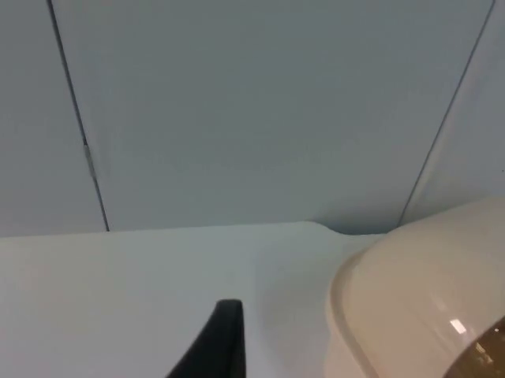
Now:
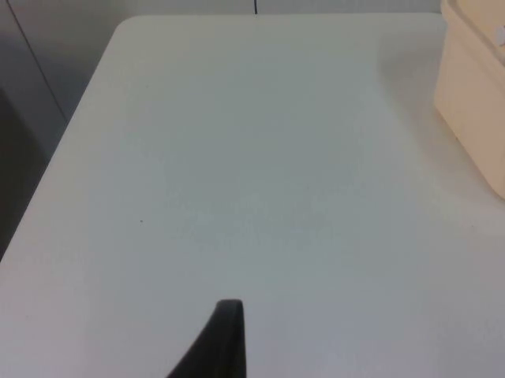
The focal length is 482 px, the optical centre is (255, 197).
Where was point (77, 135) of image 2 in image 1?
out of view
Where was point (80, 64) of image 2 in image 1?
out of view
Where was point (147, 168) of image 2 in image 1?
out of view
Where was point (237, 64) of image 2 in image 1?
[82, 329]
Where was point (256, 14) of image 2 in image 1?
[109, 231]
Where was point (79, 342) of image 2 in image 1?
out of view
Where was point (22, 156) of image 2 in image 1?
out of view
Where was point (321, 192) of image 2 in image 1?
out of view
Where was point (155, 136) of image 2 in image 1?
out of view
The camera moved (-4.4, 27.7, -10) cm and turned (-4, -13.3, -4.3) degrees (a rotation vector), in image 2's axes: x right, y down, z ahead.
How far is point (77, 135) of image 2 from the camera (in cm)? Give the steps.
Match in image 1: out of view, so can't triangulate
Depth by eye ≈ 57.9 cm
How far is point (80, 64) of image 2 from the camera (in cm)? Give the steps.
Match in image 1: out of view, so can't triangulate
Depth by eye ≈ 85.4 cm
